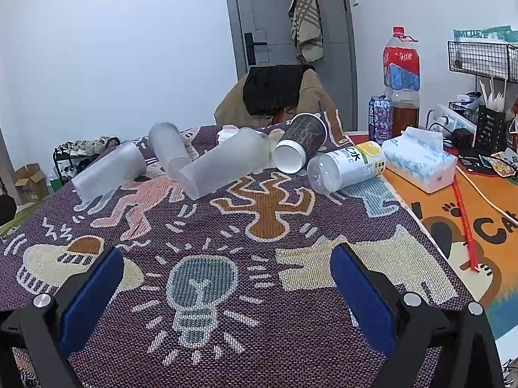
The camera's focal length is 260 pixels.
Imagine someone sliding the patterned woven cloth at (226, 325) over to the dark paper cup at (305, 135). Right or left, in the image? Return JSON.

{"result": "right"}

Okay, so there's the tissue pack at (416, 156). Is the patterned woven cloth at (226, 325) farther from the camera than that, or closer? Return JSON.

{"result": "closer"}

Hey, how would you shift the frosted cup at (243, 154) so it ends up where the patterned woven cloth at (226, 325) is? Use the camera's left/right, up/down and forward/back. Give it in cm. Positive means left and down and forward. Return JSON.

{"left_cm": 3.0, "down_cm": 17.2, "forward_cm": -24.7}

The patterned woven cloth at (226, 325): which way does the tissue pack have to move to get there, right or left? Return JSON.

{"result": "left"}

